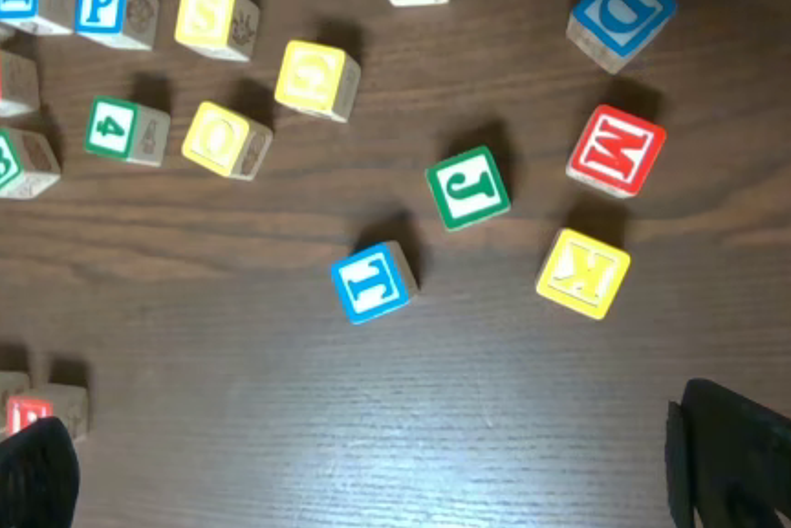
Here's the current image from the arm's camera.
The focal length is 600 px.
Which side of the yellow block located at (586, 264) is the inner side, facing the cube located at (317, 85), in the image, left or right?
(1) right
(2) left
-> (2)
After the wrist spins the camera half a turn around its viewing axis, where would the yellow block located at (586, 264) be relative to the cube located at (317, 85): right or left?
(1) right
(2) left
-> (2)
If a gradient fades the image to black at its top edge, which of the cube located at (317, 85) or the yellow block located at (586, 264) would be dimmed more?
(1) the cube
(2) the yellow block
-> (1)
In image coordinates where y increases downward, which object has the bigger y value: the cube located at (317, 85) or the yellow block located at (586, 264)?
(1) the yellow block
(2) the cube
-> (1)
